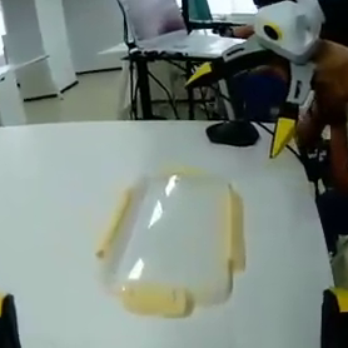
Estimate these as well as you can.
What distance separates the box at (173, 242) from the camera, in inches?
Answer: 12.0 inches
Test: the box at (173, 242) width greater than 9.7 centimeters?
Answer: Yes
